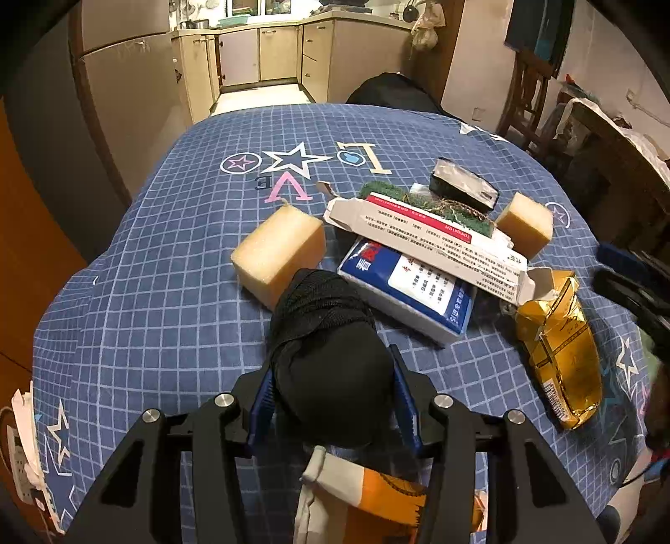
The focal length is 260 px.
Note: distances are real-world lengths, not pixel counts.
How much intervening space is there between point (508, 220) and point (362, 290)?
139mm

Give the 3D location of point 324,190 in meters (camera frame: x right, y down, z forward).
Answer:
(-0.009, -0.084, 0.214)

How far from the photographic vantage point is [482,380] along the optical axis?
0.14m

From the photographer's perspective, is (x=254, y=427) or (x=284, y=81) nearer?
(x=254, y=427)

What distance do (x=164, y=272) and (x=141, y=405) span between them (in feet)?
0.32

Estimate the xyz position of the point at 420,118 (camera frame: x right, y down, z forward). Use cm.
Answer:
(14.4, -28.1, 34.8)

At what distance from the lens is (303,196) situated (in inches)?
8.29

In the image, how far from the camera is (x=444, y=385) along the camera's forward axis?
134mm

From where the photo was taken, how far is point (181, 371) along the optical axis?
12.9 cm

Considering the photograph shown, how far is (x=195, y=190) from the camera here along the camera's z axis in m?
0.21

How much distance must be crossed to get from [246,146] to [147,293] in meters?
0.20

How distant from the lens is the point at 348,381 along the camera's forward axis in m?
0.09

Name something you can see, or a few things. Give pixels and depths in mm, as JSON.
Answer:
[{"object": "blue-checked bench", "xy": [147, 293], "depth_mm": 153}]

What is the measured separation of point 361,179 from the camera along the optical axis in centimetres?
22.9

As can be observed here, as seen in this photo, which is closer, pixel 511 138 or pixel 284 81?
pixel 511 138

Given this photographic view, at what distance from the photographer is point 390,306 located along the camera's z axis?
141mm

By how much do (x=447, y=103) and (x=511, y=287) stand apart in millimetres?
1513

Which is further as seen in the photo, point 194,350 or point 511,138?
point 511,138
